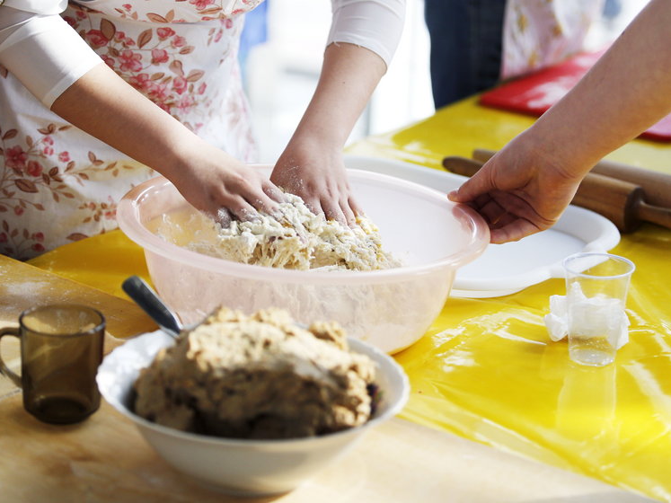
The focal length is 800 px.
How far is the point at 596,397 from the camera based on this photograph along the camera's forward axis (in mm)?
931

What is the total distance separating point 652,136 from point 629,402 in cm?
116

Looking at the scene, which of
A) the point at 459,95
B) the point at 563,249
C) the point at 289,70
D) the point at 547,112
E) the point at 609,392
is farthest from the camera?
the point at 289,70

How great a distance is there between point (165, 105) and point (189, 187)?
419 mm

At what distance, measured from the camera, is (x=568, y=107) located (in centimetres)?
109

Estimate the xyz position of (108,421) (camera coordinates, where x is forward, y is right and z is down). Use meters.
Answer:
(0.79, -0.23, 0.17)

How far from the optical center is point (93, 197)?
1.37 meters

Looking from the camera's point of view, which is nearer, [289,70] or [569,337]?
[569,337]

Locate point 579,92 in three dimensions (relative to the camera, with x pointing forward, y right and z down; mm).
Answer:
(1073, 327, -213)

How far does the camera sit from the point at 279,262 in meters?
1.01

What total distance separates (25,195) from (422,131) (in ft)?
3.18

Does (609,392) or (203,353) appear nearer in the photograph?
(203,353)

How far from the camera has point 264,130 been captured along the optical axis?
4035mm

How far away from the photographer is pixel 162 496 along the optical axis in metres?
0.69

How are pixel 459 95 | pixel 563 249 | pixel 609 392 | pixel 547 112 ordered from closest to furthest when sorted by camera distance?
1. pixel 609 392
2. pixel 547 112
3. pixel 563 249
4. pixel 459 95

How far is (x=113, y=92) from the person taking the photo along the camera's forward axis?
1054 mm

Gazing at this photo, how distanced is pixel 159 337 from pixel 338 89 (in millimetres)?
627

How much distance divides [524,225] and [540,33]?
1.30m

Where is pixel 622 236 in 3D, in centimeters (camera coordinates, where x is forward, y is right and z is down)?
(146, 52, -3)

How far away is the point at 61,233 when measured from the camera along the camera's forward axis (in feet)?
4.47

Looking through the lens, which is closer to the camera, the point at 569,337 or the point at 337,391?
the point at 337,391

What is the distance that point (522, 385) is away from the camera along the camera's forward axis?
0.95 metres

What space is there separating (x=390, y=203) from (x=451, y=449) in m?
0.54
